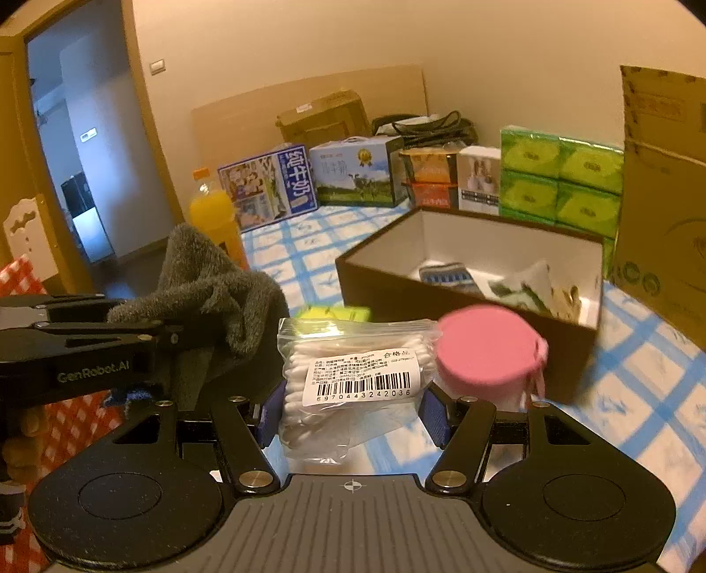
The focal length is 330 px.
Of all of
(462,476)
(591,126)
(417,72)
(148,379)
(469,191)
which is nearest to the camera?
(462,476)

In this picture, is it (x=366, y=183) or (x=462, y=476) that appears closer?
(x=462, y=476)

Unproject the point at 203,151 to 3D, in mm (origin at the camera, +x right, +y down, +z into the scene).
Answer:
(-783, -803, 1479)

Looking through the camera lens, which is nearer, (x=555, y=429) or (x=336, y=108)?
(x=555, y=429)

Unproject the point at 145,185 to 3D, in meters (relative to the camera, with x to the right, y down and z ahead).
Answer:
(-1.812, -1.039, 2.345)

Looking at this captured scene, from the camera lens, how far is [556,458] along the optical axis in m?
0.062

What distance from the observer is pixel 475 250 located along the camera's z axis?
0.561 m

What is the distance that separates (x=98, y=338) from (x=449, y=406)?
5.41 inches

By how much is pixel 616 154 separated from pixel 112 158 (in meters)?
3.257

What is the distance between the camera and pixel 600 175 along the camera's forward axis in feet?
1.404

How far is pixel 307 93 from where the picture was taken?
58.42 inches

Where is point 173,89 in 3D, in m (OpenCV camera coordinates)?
(-0.954, -1.142, 1.290)

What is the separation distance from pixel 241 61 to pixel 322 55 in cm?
44.3

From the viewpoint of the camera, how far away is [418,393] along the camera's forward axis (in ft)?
0.421

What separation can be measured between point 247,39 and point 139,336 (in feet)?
6.183

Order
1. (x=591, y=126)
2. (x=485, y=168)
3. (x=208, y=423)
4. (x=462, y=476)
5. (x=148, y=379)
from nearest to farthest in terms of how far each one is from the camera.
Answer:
(x=462, y=476), (x=208, y=423), (x=148, y=379), (x=485, y=168), (x=591, y=126)

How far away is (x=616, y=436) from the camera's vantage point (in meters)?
0.260

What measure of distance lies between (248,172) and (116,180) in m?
2.323

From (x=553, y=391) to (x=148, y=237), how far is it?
318.0cm

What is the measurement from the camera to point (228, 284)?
189 millimetres

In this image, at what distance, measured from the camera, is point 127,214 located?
241.3 centimetres

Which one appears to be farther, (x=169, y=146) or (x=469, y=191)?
(x=169, y=146)

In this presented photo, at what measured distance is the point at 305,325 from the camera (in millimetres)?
171
